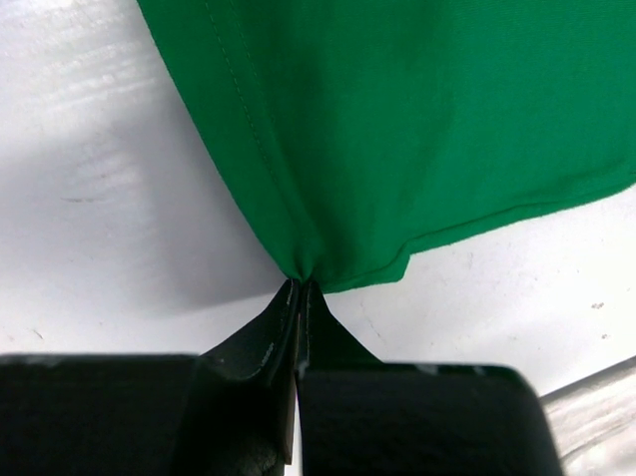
Which has the lower depth value, pixel x=340, y=202 or pixel x=612, y=255?
Answer: Pixel x=340, y=202.
Estimate how far from the lens pixel x=288, y=308 is.
Answer: 0.109 meters.
Any idea how far pixel x=344, y=130 is from pixel x=452, y=158?
Answer: 0.044 meters.
Pixel x=344, y=130 closer than 0.2 meters to the lens? Reply YES or NO.
Answer: YES.
Am I right that pixel x=452, y=158 is closer to the camera than pixel x=459, y=255, or not? Reply YES or NO.
Answer: YES.
how far apart pixel x=288, y=308 and pixel x=459, y=255
Answer: 0.094 meters.
What's the depth to pixel x=142, y=321?
Answer: 0.143 meters.
need distance pixel x=340, y=202 to pixel x=142, y=321
Answer: 0.085 meters.
